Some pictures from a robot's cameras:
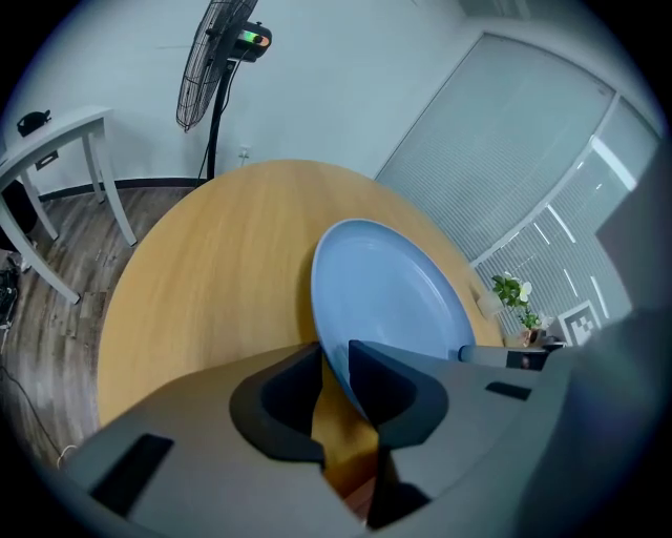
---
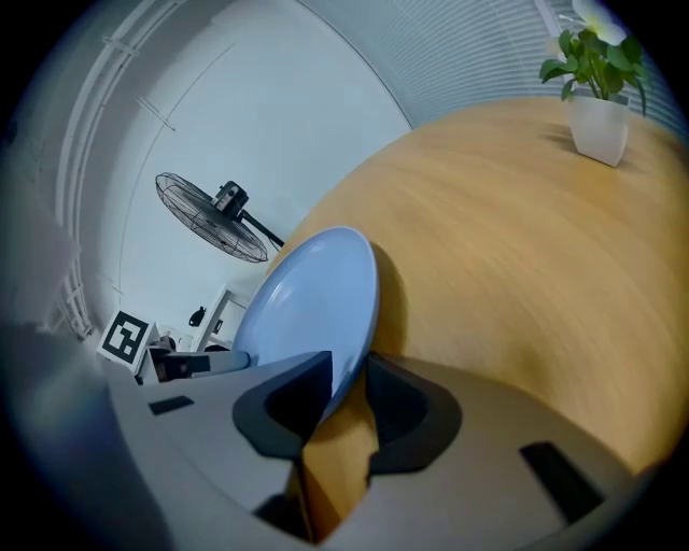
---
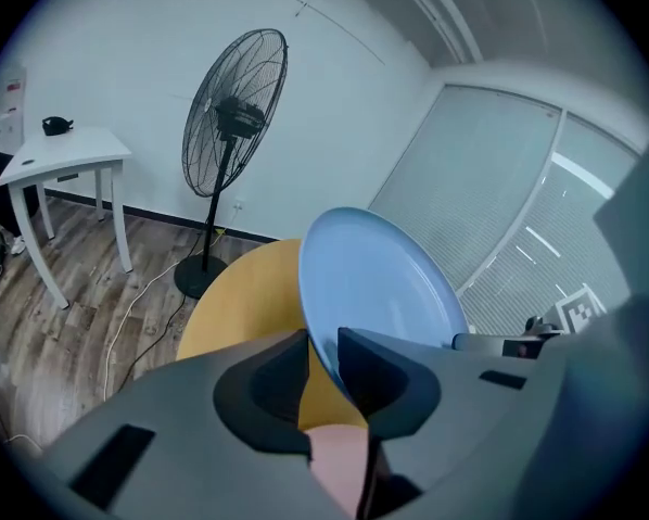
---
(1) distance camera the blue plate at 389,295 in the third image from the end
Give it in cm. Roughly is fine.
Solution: Depth: 17 cm.
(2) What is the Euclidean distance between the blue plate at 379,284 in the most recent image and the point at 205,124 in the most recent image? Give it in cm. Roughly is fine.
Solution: My estimate is 85 cm.
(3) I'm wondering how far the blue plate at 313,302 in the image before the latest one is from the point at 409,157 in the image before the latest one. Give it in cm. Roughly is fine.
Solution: Roughly 32 cm in a straight line.
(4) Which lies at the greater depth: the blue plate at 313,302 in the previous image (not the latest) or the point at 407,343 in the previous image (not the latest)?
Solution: The blue plate at 313,302 in the previous image (not the latest) is further.
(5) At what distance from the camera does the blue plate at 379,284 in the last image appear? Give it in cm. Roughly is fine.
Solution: The depth is 17 cm.
